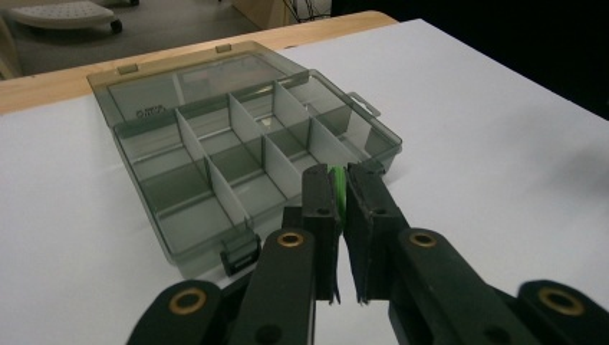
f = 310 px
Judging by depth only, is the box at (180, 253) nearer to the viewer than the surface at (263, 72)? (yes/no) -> Yes
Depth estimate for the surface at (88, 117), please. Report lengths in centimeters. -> 30.1 centimeters
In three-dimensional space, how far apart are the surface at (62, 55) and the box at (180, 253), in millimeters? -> 1781 millimeters
